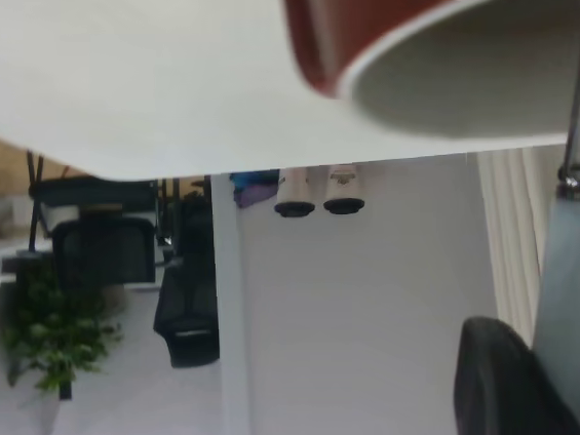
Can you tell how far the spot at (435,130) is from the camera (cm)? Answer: Roughly 12.5 centimeters from the viewpoint.
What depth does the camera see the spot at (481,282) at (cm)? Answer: 133.4 centimeters, roughly.
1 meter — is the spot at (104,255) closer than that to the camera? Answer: no
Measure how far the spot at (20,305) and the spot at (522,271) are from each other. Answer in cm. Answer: Close to 359.4 centimeters.
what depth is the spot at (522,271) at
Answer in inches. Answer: Its depth is about 37.0 inches.
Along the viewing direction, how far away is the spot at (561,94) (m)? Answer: The camera is 0.131 meters from the spot at (561,94).
